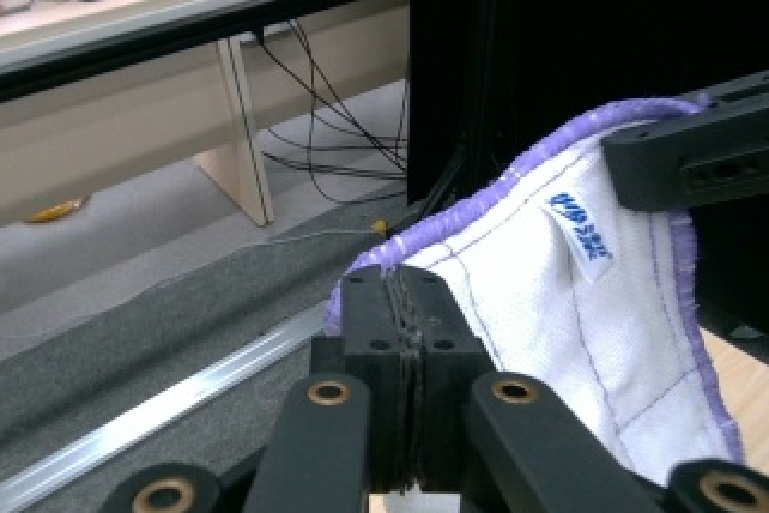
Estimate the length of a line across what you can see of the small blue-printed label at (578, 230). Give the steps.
Actual span ≈ 2.3 cm
Opposite edges: (557, 194), (603, 273)
Span in pixels = √((603 - 557)² + (273 - 194)²) = 91 px
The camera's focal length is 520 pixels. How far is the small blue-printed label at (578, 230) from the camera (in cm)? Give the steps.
Distance = focal length × actual span / span in pixels = 520 × 2.3 / 91 = 13.1 cm
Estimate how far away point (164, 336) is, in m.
1.415
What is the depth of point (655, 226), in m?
0.150
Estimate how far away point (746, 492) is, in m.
0.053
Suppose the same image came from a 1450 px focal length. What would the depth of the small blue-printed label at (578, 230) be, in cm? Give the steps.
Distance = focal length × actual span / span in pixels = 1450 × 2.3 / 91 = 36.6 cm
